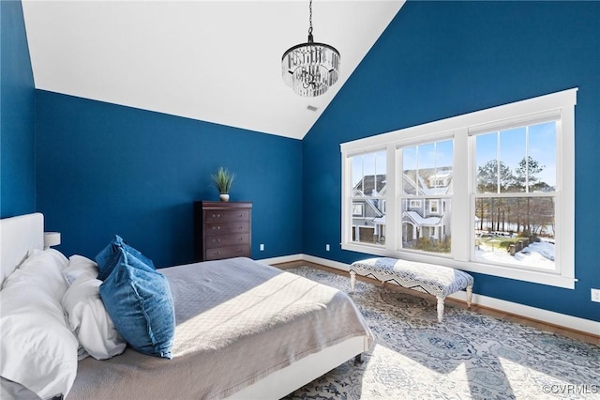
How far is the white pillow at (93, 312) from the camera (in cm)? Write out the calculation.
Opposite edges: (75, 279), (108, 358)
True size ~ 36.1 cm
Apparent size = sqrt((108 - 75)**2 + (358 - 279)**2) = 86 px
Focal length ~ 270 px
Depth = focal length * true size / apparent size = 270 * 36.1 / 86 = 113.3 cm
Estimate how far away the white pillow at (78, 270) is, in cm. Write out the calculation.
Opposite edges: (64, 271), (97, 271)
True size ~ 22.2 cm
Apparent size = 97 - 64 = 33 px
Depth = focal length * true size / apparent size = 270 * 22.2 / 33 = 181.6 cm
